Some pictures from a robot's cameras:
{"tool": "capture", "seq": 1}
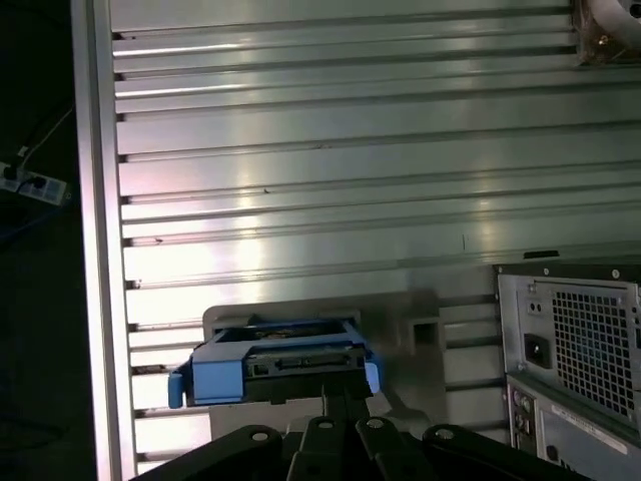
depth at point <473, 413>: 37.1 centimeters
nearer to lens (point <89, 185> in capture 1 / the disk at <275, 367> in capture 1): the disk at <275, 367> in capture 1
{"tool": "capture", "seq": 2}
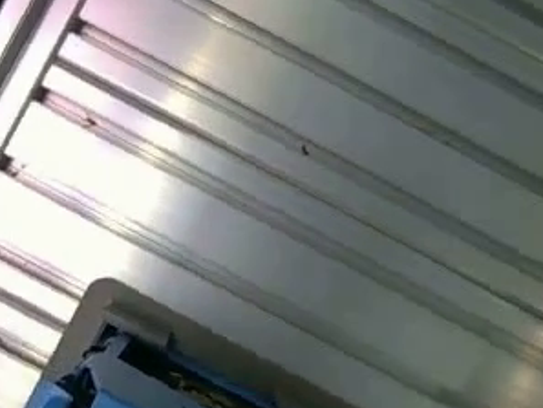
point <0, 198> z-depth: 36.1 centimeters
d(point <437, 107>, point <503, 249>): 8.2 centimeters
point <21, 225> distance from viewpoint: 36.2 centimeters
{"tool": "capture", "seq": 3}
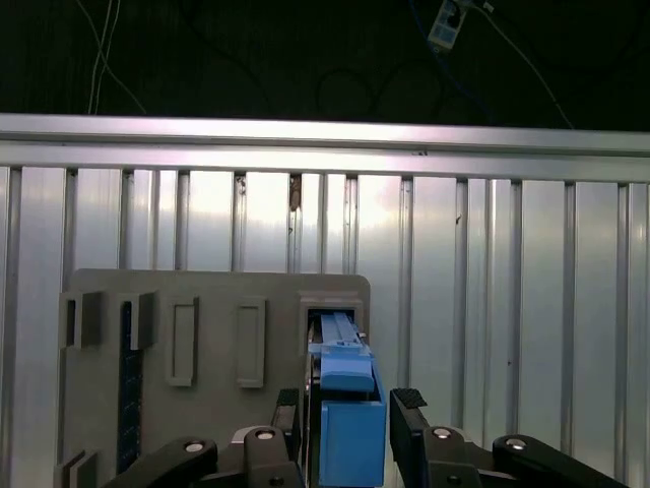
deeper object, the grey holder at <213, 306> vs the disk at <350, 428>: the grey holder
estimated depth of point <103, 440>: 27.4 centimeters
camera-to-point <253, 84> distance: 108.5 centimeters
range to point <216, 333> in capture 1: 32.7 centimeters
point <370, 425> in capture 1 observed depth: 11.2 centimeters
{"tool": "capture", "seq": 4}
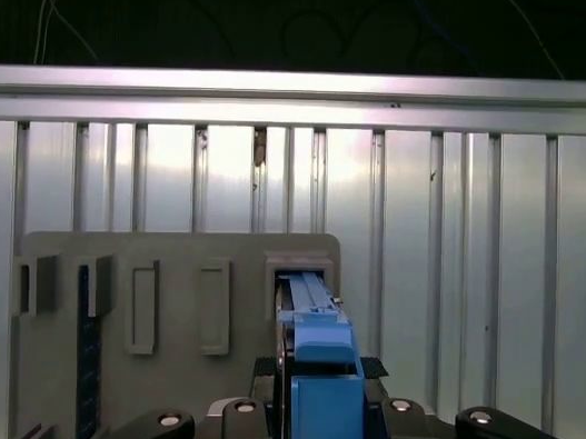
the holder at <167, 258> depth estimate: 28.4 centimeters
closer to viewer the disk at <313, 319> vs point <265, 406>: point <265, 406>
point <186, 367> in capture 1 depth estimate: 22.1 centimeters
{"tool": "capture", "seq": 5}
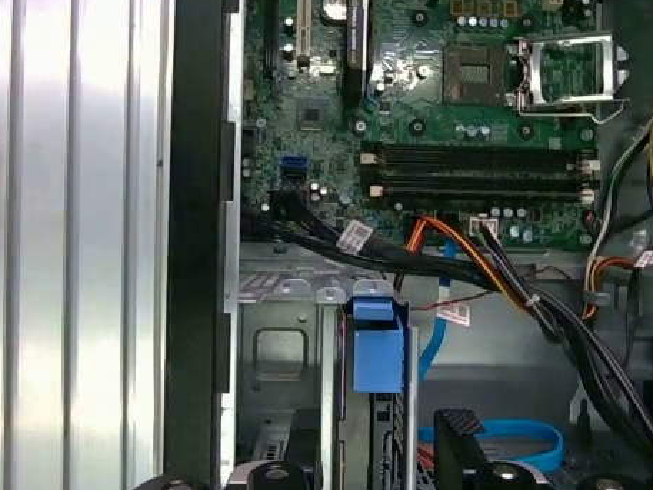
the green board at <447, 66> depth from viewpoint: 37.8 centimeters
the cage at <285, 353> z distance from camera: 39.6 centimeters
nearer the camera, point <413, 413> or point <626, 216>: point <413, 413>
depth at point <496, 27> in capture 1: 38.9 centimeters
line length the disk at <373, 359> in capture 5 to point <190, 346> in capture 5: 7.5 centimeters
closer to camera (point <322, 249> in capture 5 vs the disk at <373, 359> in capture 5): the disk at <373, 359> in capture 5
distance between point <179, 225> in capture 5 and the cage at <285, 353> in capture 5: 19.5 centimeters
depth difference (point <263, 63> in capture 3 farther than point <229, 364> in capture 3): 81.4 centimeters
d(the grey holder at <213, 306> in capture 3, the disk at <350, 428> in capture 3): 17.2 centimeters
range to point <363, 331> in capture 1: 36.6 centimeters
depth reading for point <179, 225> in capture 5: 22.2 centimeters
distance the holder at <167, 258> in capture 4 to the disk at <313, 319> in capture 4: 16.4 centimeters
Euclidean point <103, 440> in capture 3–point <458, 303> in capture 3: 26.6 centimeters
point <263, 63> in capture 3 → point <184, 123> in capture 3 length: 90.4 centimeters
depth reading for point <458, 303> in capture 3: 29.0 centimeters
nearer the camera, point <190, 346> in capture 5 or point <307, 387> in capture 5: point <190, 346> in capture 5
